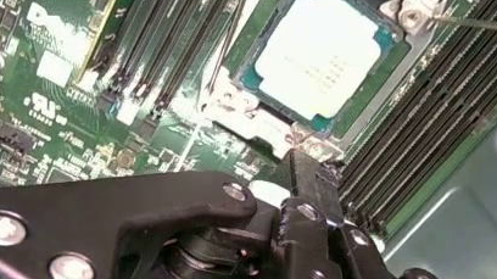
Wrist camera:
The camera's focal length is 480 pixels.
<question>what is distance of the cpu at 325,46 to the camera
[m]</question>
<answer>It's 0.201 meters away.</answer>
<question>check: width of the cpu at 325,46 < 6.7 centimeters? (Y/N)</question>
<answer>Y</answer>
